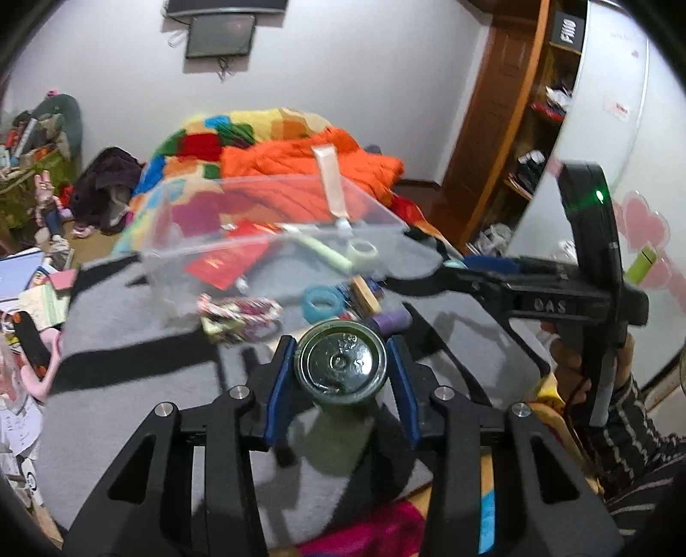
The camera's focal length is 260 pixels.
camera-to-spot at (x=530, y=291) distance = 0.12 m.
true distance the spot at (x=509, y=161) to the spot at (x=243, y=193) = 1.48 m.
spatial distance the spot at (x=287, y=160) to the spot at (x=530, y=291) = 0.62 m.
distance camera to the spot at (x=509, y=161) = 1.18 m.
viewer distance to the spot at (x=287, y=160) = 0.61 m.
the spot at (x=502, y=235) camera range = 1.45 m.
